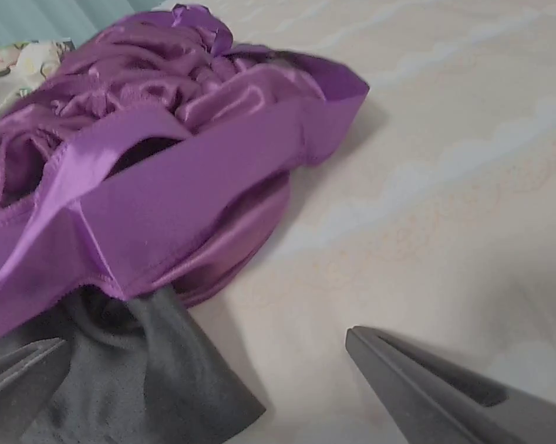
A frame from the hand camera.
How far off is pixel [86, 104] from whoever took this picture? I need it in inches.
About 4.4 in.
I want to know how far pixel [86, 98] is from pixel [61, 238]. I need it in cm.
Best guess: 7.2 cm.
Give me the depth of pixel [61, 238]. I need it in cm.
Approximately 8.0 cm.
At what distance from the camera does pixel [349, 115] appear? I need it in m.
Estimated at 0.121 m.
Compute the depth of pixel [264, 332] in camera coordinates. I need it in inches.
Somewhere near 4.2 in.
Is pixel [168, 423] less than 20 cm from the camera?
yes
